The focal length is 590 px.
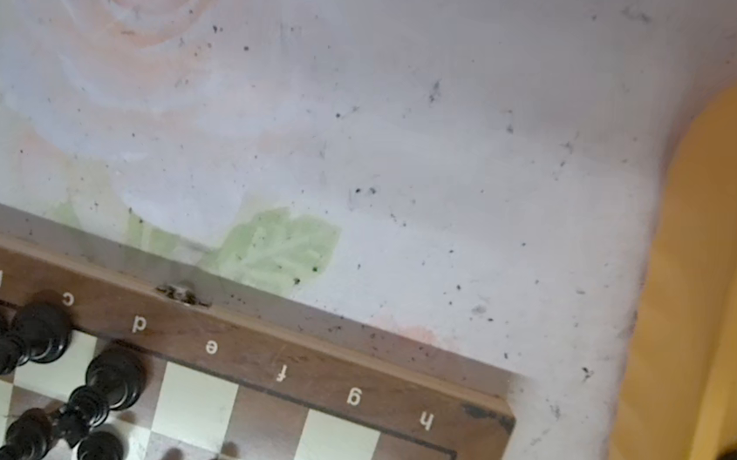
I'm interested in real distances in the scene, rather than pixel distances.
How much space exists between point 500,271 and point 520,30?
7.3 cm

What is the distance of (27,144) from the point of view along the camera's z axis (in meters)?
0.195

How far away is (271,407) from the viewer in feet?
0.637

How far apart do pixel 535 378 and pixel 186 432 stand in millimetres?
125

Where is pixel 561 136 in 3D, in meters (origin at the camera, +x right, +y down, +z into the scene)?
(0.061, -0.027, 0.203)

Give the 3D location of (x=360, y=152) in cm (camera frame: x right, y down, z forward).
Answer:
(-0.4, -2.3, 20.1)

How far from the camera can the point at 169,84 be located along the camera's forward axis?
0.640 feet

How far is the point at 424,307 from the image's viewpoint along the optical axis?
20.8cm

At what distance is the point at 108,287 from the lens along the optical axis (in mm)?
187

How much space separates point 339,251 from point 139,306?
70 millimetres

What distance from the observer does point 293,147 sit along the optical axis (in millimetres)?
200

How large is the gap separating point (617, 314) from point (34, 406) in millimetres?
206

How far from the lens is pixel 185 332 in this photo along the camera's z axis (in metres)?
0.190

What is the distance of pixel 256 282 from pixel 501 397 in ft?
0.314

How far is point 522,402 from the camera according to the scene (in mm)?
214

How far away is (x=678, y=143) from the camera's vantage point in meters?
0.205

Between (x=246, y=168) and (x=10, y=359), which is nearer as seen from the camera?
(x=10, y=359)

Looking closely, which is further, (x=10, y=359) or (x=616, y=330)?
(x=616, y=330)

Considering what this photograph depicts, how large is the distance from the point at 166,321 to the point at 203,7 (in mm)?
98

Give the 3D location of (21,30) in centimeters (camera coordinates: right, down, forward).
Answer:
(-11.7, -6.2, 19.0)
